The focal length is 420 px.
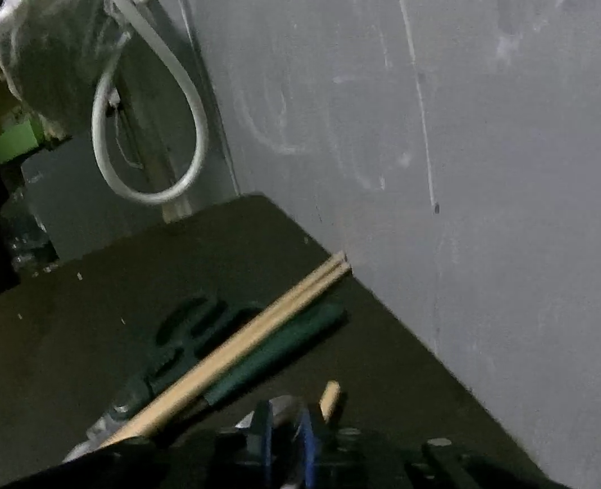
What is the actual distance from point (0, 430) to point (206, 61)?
22.32 inches

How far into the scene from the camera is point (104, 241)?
1.084 m

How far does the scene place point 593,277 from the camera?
9.7 centimetres

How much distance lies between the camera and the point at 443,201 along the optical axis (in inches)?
6.43

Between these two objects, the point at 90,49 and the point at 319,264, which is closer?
the point at 319,264

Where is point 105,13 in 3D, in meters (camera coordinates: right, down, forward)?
(-0.270, -0.346, 0.489)

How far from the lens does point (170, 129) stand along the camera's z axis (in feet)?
2.305

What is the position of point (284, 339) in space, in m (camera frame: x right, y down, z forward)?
(-0.010, 0.056, 0.240)

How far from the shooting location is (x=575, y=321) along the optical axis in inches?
4.22

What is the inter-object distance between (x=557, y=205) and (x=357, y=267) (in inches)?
7.61

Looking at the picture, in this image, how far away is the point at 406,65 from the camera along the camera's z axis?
152 mm

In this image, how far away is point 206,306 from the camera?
288 millimetres

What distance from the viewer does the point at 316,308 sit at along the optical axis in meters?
0.264

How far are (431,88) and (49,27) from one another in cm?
55.3

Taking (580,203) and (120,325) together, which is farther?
(120,325)

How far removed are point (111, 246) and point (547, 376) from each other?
0.487m

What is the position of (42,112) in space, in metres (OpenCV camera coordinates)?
(-0.399, -0.227, 0.547)

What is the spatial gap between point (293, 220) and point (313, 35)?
0.227 m

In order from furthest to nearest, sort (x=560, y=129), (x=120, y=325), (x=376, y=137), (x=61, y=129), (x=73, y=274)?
(x=61, y=129)
(x=73, y=274)
(x=120, y=325)
(x=376, y=137)
(x=560, y=129)

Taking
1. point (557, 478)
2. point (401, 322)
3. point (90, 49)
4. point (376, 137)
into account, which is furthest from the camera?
point (90, 49)

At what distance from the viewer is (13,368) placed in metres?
0.290

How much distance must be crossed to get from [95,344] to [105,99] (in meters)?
0.412

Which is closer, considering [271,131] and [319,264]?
[319,264]
